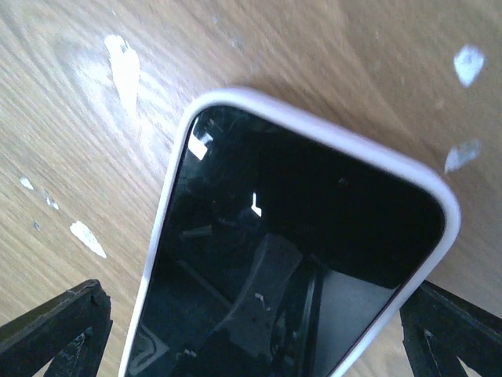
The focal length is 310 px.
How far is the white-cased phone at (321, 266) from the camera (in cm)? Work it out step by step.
Real size ~ 8.1 cm
Opposite edges: (153, 226), (417, 289)
Apparent size = sqrt((417 - 153)**2 + (289 - 226)**2) = 271 px
Distance = focal length * real size / apparent size = 310 * 8.1 / 271 = 9.3 cm
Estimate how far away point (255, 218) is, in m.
0.088
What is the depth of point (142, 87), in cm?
9.3
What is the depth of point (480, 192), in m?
0.078
